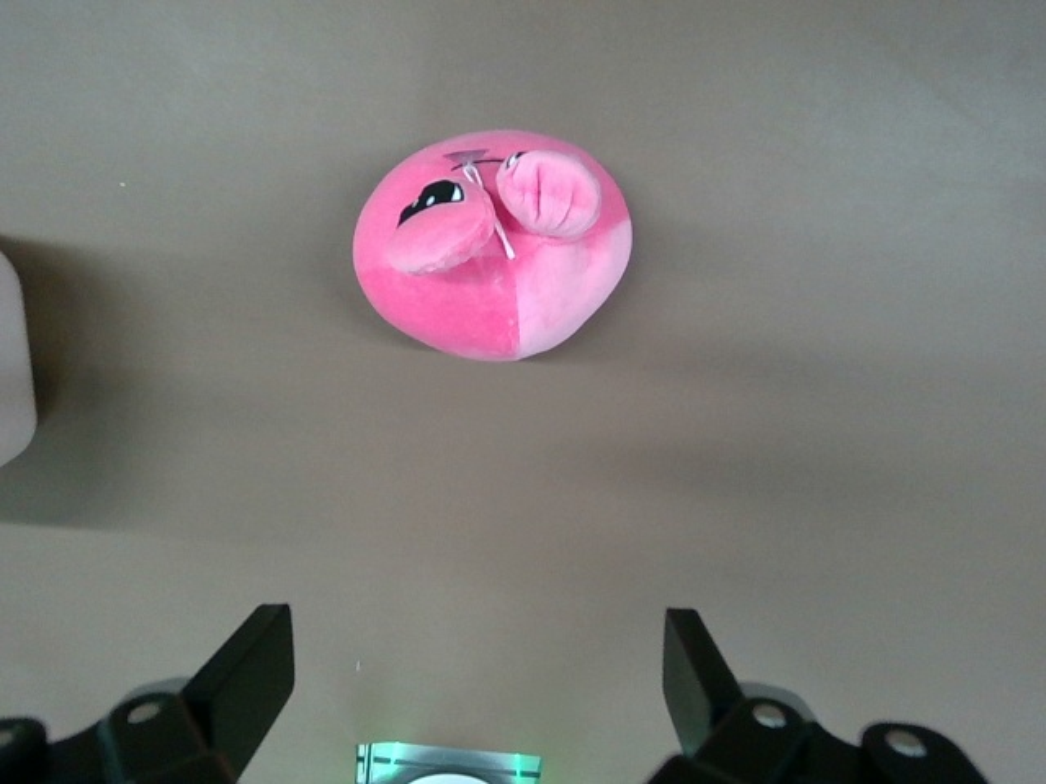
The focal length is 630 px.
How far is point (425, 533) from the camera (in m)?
0.578
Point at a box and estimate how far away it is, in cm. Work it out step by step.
Location: (13, 368)
Opposite edges: (18, 278), (18, 454)
Size in pixels = 454 - 278 = 176 px
Actual size ~ 14.3 cm
Depth = focal length * actual size / size in pixels = 630 * 14.3 / 176 = 51.2 cm
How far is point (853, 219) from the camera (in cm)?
49.6
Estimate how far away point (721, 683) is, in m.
0.115
